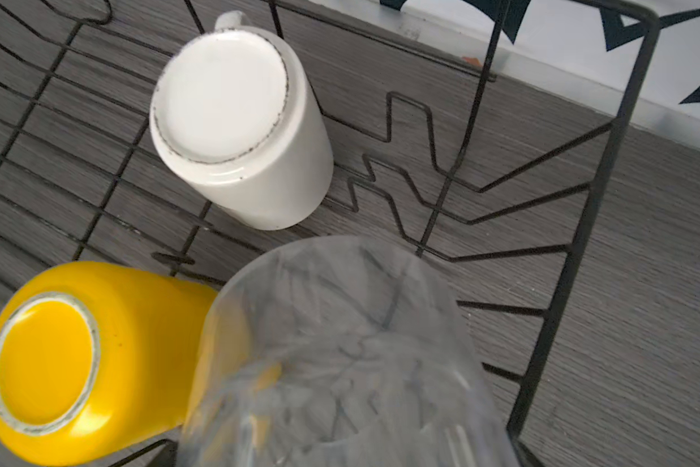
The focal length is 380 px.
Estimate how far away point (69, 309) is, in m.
0.151
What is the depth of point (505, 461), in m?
0.068
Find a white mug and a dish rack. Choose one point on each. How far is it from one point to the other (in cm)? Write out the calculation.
White mug: pixel (239, 136), depth ≈ 17.3 cm
Dish rack: pixel (364, 181), depth ≈ 27.2 cm
Offset in the image plane ≈ 6.1 cm
Depth offset = 27.2 - 17.3 = 9.9 cm
Distance = √(offset in the image plane² + depth offset²) = √(6.1² + 9.9²) = 11.6 cm
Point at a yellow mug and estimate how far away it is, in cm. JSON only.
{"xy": [81, 379], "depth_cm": 14.4}
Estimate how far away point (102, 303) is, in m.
0.152
